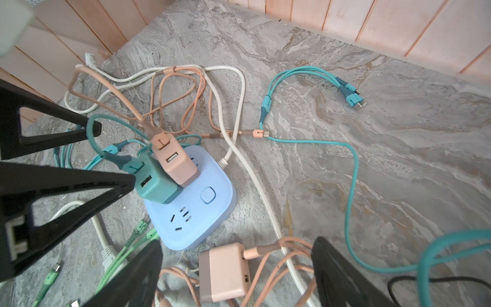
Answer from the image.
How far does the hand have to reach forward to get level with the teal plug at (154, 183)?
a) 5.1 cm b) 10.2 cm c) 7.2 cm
c
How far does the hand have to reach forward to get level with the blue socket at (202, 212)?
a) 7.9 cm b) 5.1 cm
a
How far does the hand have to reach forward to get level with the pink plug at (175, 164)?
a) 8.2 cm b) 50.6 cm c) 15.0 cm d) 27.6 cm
a
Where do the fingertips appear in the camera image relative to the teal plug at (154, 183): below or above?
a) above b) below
b
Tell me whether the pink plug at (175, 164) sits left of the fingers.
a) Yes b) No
a
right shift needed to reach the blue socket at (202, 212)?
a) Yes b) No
b
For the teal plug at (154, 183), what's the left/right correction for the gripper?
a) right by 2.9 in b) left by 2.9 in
b
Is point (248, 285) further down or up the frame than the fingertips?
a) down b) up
a
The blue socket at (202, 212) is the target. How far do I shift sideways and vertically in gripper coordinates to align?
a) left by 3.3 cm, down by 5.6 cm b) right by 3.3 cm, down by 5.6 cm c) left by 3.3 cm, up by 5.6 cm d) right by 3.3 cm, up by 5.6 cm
a
